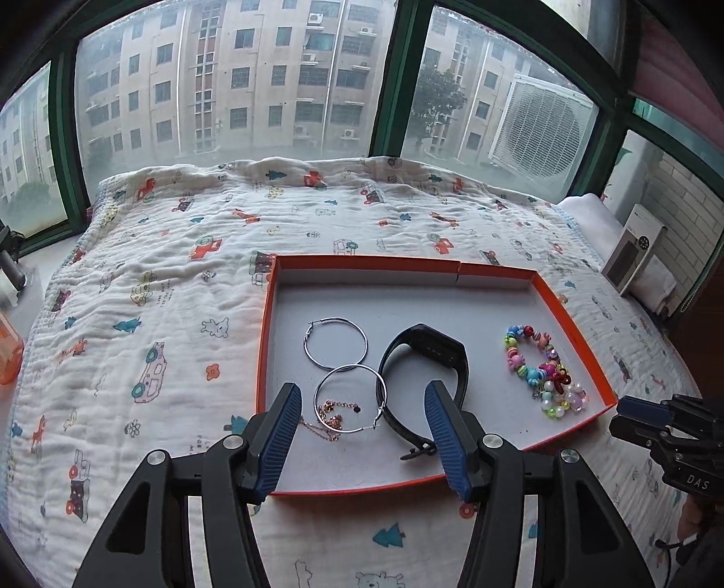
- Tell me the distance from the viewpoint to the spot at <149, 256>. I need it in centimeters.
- 24.0 cm
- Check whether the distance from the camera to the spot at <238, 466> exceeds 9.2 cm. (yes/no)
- no
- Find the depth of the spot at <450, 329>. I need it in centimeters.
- 24.4 cm
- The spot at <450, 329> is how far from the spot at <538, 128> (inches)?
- 23.6 in
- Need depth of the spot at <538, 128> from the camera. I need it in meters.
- 0.445 m
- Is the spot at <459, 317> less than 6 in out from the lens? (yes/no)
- no
